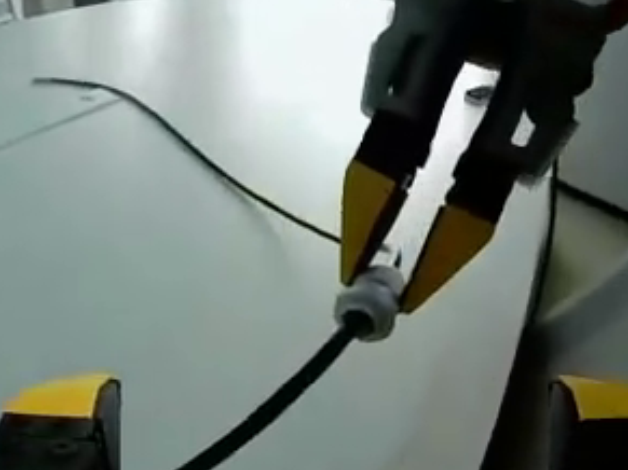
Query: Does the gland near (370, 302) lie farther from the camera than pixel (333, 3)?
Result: No.
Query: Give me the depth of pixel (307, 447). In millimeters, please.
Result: Roughly 260 millimeters.
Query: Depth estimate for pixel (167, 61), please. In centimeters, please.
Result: Roughly 74.4 centimeters.
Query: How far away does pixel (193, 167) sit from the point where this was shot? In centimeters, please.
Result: Roughly 48.4 centimeters.
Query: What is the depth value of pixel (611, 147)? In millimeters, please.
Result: Roughly 1966 millimeters.
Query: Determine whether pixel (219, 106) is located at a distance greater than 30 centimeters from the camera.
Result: Yes.
